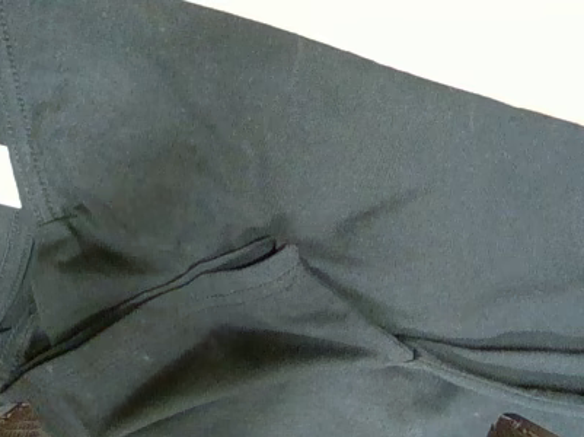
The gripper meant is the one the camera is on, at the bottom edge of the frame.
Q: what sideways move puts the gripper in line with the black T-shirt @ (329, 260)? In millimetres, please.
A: 34 millimetres to the right, approximately.
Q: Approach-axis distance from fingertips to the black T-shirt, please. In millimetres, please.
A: About 151 millimetres along the axis.
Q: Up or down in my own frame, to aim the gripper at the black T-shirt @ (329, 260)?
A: It's down in the gripper's frame.
